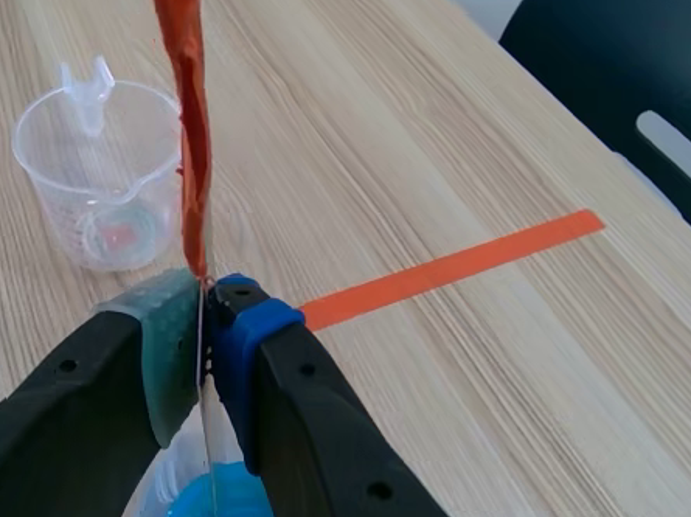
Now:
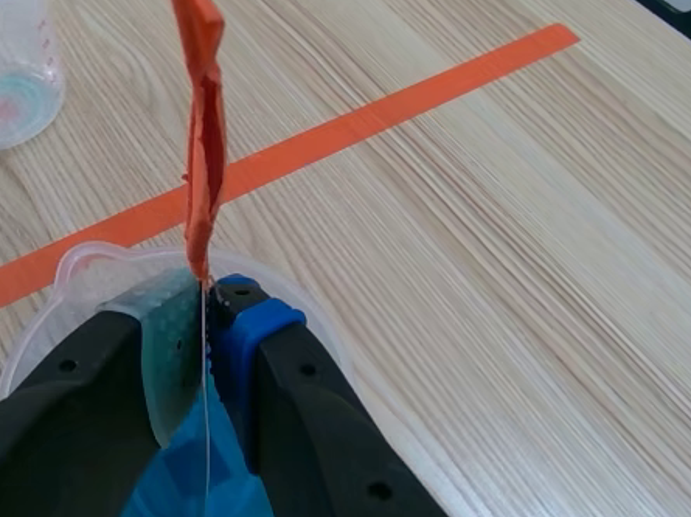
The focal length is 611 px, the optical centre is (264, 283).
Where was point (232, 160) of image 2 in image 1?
[302, 302]
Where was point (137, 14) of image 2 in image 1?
[237, 163]
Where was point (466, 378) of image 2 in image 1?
[472, 516]
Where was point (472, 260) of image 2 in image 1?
[489, 414]
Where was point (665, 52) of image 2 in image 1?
[678, 245]
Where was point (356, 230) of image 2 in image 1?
[396, 376]
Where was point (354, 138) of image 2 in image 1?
[403, 295]
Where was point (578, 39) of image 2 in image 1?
[603, 226]
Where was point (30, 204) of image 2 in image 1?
hidden
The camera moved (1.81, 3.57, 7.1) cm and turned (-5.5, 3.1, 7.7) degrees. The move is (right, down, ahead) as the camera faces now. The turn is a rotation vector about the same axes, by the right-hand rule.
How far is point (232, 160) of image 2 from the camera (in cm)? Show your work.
Same point in image 1: (302, 302)
Lens distortion: small
Without the rotation = (302, 302) rotated by (5.5, -3.1, -7.7) degrees = (267, 240)
Shift in y = 240 − 160 = 80 px
Pixels from centre = 240 − 283 = -43 px
Depth = (focal length × move down − pixels from centre × move ahead) ÷ shift = (611 × 3.57 − (-43) × 7.1) ÷ 80 = (2181.27 − (-305.3)) ÷ 80 = 2486.57 ÷ 80 = 31.1 cm
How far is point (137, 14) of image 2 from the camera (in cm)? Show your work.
Same point in image 1: (237, 163)
Lens distortion: small
Without the rotation = (237, 163) rotated by (5.5, -3.1, -7.7) degrees = (182, 107)
Shift in y = 107 − 14 = 93 px
Pixels from centre = 107 − 283 = -176 px
Depth = (focal length × move down − pixels from centre × move ahead) ÷ shift = (611 × 3.57 − (-176) × 7.1) ÷ 93 = (2181.27 − (-1249.6)) ÷ 93 = 3430.87 ÷ 93 = 36.9 cm
